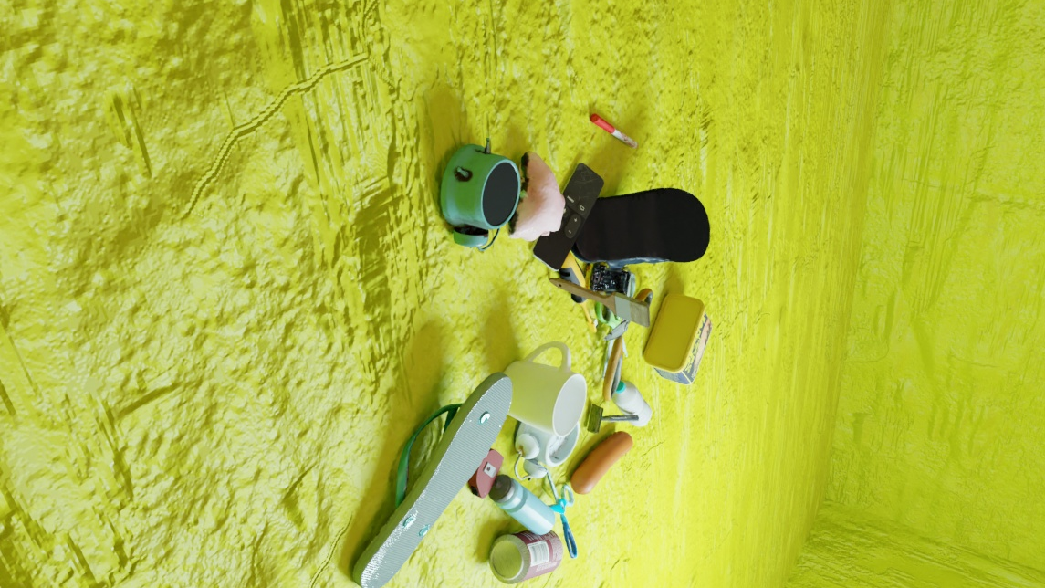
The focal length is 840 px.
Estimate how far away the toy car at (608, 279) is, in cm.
120.7
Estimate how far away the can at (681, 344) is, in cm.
146.8
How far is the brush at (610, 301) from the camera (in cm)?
106.2
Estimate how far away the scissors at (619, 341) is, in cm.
126.3
